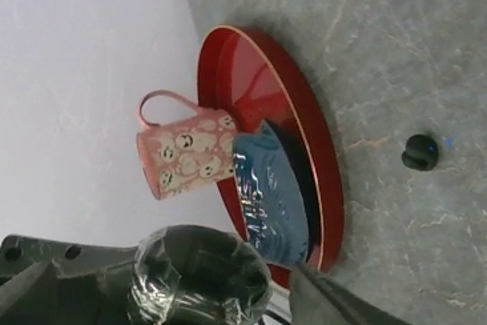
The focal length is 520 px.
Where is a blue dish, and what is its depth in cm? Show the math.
Position in the image: (266, 180)
Opposite edges: (257, 132), (286, 265)
Size in the image = √((286 − 257)² + (265 − 132)²) = 136 px
True size ≈ 14.2 cm
Distance = focal length × true size / size in the image = 520 × 14.2 / 136 = 54.3 cm
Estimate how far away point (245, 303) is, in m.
0.137
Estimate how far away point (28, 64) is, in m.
0.717
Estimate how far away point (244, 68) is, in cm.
58.2
